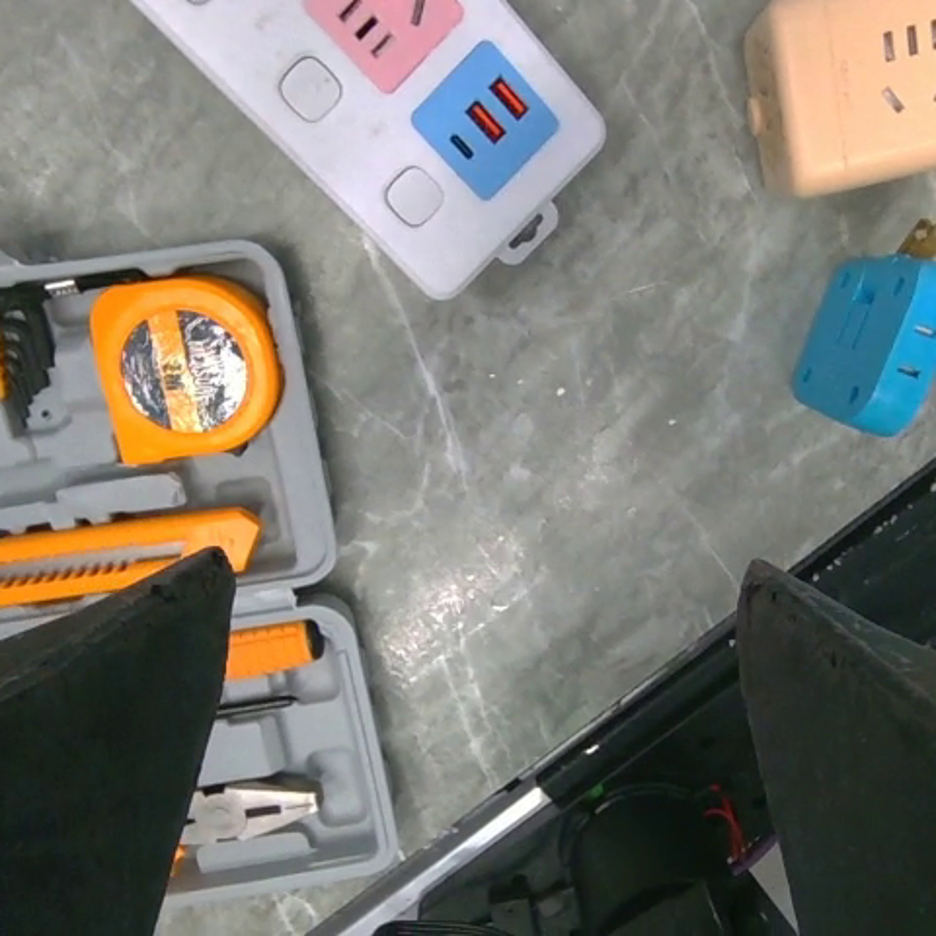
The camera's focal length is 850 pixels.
**Does a rightward nudge carry the beige plug away from the centre or toward the centre of the image?**
away from the centre

**If the beige plug were knocked straight sideways toward the closer of the photo's left and right edges, which edge would it head for, left or right?**
right

